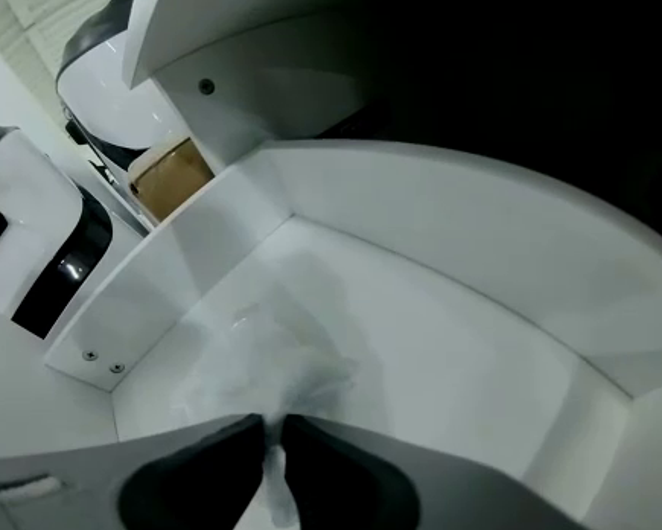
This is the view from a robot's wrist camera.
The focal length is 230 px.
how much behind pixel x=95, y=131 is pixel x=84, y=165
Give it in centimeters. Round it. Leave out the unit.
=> 16
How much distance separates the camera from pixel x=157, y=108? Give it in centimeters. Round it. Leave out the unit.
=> 40
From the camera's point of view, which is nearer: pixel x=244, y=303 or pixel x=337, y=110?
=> pixel x=244, y=303
